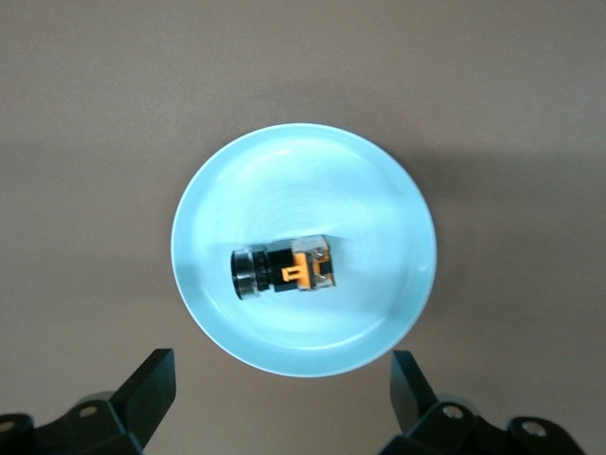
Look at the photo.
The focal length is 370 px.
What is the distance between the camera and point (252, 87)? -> Point (252, 87) sits about 25.2 cm away.
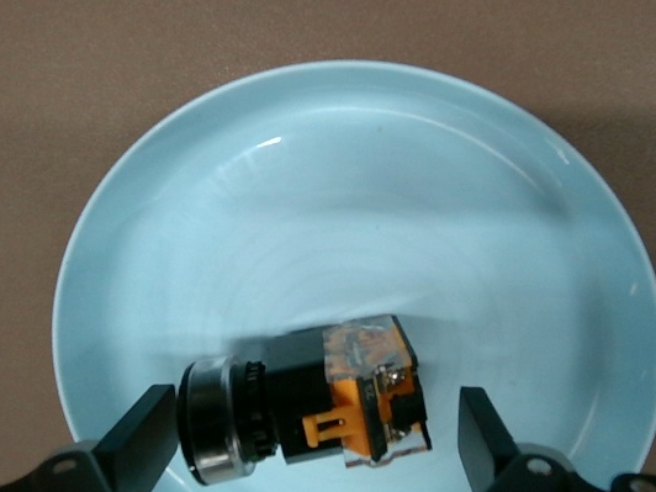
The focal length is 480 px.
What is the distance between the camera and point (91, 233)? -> Point (91, 233) sits about 14.9 cm away.
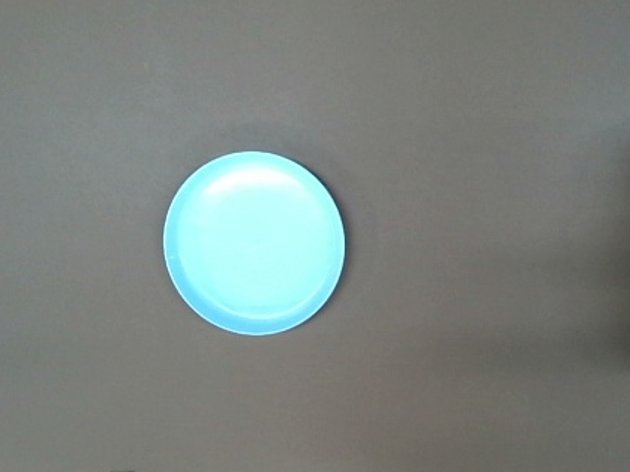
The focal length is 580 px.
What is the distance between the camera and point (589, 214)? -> Point (589, 214) sits about 56.2 cm away.
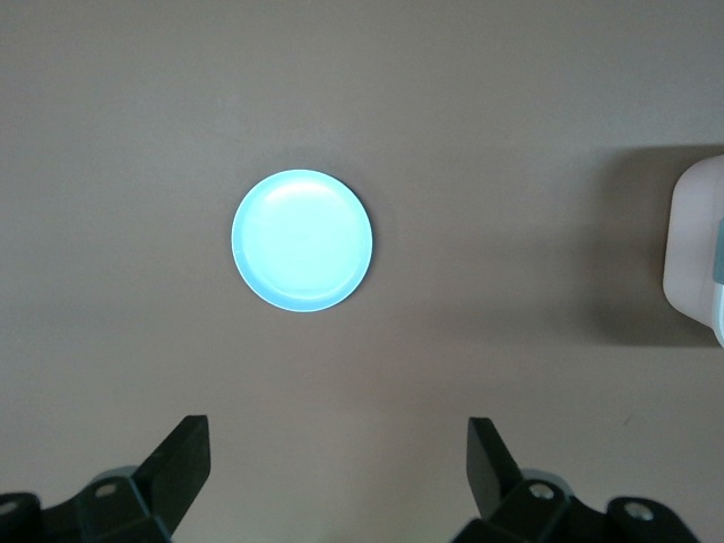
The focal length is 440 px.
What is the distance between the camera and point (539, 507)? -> Point (539, 507) sits about 9.9 cm away.
